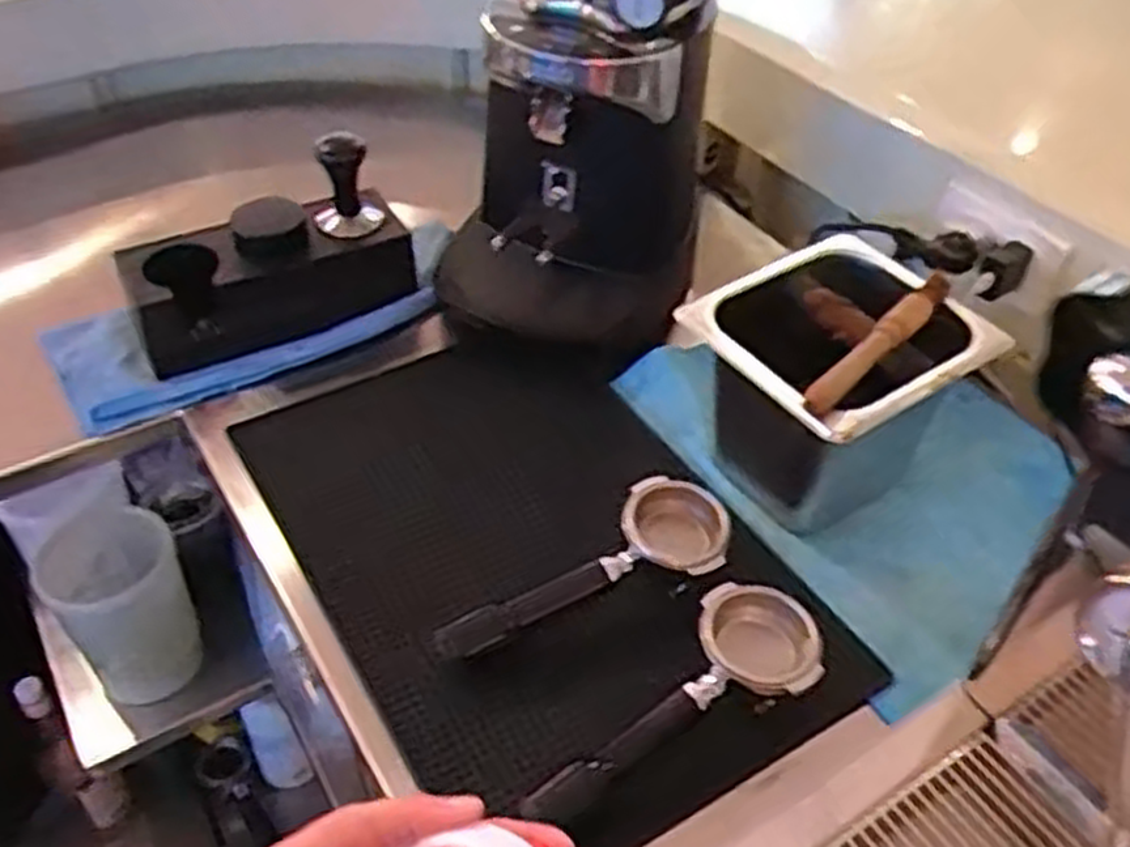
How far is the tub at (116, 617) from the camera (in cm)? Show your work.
Edge pixels: (69, 518), (189, 683)
Real size ≈ 21.6 cm
Apparent size = √((189 − 69)² + (683 − 518)²) = 204 px
Focal length ≈ 990 px
Distance = focal length × real size ÷ apparent size = 990 × 21.6 ÷ 204 = 104.8 cm
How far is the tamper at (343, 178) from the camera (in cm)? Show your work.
Edge pixels: (347, 131), (347, 240)
Real size ≈ 9.5 cm
Apparent size = 240 − 131 = 109 px
Distance = focal length × real size ÷ apparent size = 990 × 9.5 ÷ 109 = 86.3 cm
